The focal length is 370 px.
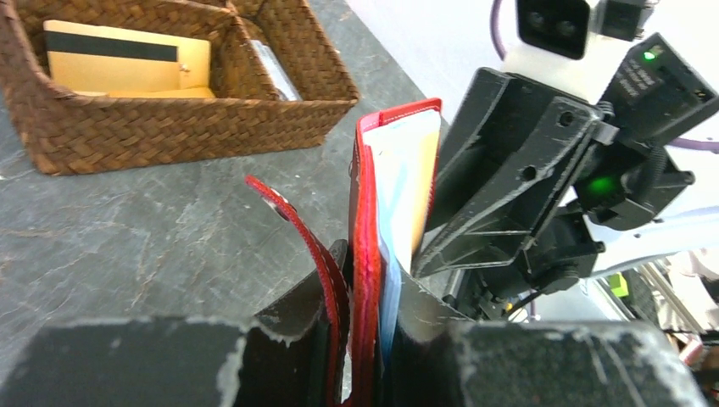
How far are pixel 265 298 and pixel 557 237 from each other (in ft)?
1.044

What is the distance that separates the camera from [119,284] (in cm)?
23.3

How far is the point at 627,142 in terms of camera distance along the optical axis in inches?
9.76

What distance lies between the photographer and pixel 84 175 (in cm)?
24.9

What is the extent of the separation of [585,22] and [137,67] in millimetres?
306

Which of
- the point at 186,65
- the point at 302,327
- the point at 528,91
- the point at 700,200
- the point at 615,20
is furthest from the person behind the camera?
the point at 700,200

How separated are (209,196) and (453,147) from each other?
0.204 metres

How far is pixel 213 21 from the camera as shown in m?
0.306

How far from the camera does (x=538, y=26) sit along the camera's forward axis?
0.645 feet

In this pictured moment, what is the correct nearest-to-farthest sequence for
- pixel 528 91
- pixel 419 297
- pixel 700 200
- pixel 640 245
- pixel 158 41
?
pixel 419 297 < pixel 528 91 < pixel 158 41 < pixel 700 200 < pixel 640 245

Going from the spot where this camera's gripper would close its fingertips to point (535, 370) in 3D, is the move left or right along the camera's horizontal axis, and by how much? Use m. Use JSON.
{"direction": "right", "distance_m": 0.016}

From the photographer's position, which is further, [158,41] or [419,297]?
[158,41]

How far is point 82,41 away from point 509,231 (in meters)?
0.312

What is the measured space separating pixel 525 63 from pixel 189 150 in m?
0.248

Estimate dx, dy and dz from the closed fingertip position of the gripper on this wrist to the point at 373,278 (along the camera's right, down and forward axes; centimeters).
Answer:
(0.4, 0.1, -5.2)

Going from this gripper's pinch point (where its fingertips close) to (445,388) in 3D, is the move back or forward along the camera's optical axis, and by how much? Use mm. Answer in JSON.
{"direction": "back", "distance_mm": 111}

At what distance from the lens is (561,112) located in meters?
0.188

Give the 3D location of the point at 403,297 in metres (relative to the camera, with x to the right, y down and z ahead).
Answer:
(0.009, 0.022, 0.089)

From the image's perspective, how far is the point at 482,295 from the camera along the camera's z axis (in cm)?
47.4

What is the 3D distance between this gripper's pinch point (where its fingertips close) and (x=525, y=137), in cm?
12.6

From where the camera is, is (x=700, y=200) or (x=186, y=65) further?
(x=700, y=200)

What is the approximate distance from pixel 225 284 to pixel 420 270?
16.4 cm

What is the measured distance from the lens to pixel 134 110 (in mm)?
219

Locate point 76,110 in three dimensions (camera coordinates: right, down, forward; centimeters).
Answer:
(-15.8, -5.2, 19.9)

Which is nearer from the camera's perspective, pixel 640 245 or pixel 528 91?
pixel 528 91

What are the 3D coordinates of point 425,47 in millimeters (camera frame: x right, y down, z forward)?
(110, -288, 671)

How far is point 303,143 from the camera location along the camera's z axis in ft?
1.273
